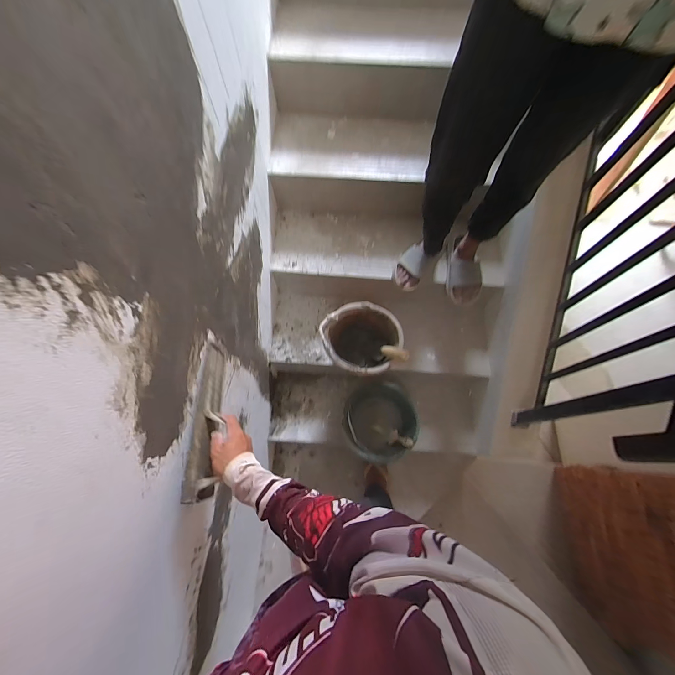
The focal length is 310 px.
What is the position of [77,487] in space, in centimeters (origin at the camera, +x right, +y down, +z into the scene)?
(-28.7, 16.6, 33.7)

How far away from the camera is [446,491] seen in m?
1.35

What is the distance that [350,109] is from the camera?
1.05 metres

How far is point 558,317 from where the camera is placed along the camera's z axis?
96.5cm

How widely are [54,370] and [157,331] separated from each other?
0.17 m

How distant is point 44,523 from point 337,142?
3.884 feet

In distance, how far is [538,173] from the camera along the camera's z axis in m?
0.72

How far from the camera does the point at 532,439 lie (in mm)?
1087

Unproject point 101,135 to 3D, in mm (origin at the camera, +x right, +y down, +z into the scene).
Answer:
(-265, -227, 343)

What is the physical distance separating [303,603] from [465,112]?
83.6 cm

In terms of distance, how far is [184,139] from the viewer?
0.51m

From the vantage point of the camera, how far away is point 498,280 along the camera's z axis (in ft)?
3.60

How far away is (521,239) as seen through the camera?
39.51 inches

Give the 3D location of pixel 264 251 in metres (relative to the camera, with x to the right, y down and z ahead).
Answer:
(-0.245, -0.290, 1.029)

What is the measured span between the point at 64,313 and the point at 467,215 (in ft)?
3.29

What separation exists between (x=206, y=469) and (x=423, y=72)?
4.006 feet

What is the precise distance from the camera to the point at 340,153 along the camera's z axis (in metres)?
1.03

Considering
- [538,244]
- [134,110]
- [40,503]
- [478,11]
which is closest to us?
[40,503]

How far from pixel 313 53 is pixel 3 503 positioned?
1.26 meters

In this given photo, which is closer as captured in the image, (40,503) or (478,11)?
(40,503)

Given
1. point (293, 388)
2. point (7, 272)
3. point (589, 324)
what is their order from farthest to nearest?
point (293, 388)
point (589, 324)
point (7, 272)

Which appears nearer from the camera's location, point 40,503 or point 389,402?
point 40,503
